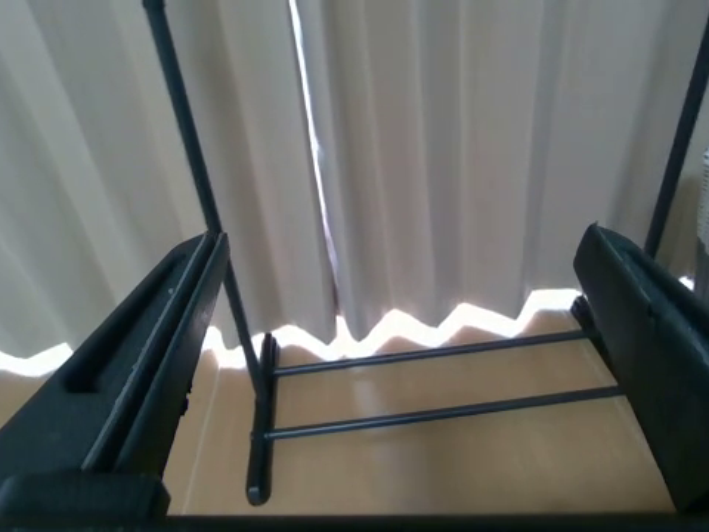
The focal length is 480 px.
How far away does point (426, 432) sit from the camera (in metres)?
0.93

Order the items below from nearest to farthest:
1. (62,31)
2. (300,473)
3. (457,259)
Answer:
1. (62,31)
2. (300,473)
3. (457,259)

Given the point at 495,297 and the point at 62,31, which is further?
the point at 495,297

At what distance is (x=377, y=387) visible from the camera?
1030 mm

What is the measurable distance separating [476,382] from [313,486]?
1.292 feet

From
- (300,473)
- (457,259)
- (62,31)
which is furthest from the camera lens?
(457,259)

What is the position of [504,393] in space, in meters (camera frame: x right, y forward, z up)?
(0.307, 0.985, -0.262)

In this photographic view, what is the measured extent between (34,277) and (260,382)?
0.55 metres

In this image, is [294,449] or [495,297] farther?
[495,297]

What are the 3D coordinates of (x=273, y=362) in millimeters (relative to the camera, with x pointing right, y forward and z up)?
(-184, 1102, -219)

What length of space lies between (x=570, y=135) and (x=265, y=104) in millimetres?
584

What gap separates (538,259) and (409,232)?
1.079 ft

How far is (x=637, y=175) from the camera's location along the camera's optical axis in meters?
0.97

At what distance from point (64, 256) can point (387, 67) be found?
0.78 m

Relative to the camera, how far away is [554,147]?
941mm

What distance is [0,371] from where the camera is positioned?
1.21 metres

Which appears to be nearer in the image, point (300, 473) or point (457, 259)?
point (300, 473)

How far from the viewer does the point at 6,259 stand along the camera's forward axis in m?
1.02

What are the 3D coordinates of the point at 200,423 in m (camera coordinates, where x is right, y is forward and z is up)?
(-0.319, 1.000, -0.324)

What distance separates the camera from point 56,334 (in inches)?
45.20

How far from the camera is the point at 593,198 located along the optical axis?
100.3 cm

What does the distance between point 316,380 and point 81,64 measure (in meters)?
0.73

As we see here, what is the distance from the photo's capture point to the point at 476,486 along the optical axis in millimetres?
832
